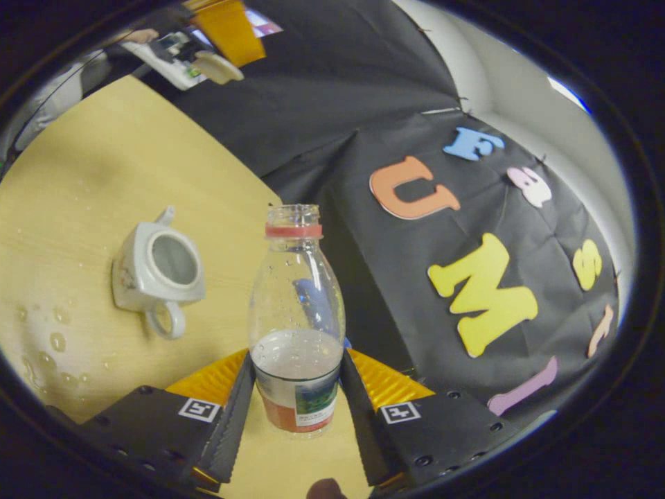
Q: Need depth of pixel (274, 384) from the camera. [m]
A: 0.100 metres
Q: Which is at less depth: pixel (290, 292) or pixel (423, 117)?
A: pixel (290, 292)
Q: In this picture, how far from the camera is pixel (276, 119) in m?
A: 0.811 metres
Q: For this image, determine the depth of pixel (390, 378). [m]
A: 0.095 metres
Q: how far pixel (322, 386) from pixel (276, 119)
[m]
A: 1.032 metres
